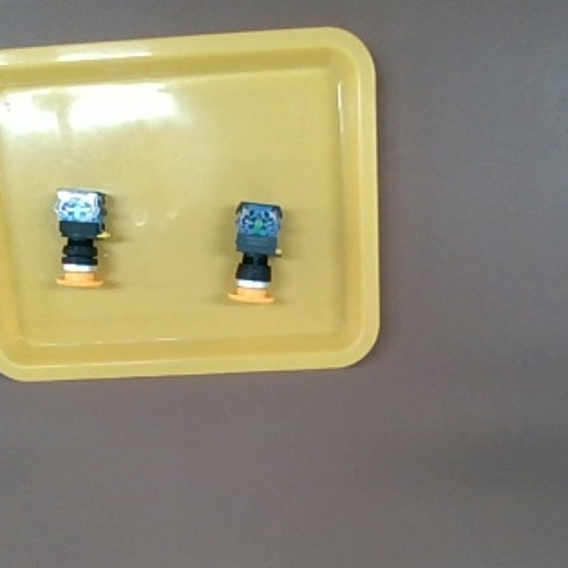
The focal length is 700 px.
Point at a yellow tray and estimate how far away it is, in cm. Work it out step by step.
Location: (183, 127)
Edges: (158, 38), (180, 374)
Apparent span = sqrt((180 - 158)^2 + (374 - 38)^2) = 337 px
Physical span: about 26.7 cm
Depth = focal length * physical span / apparent span = 700 * 26.7 / 337 = 55.5 cm
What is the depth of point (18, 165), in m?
0.585
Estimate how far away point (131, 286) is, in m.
0.605
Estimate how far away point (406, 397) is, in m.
0.614
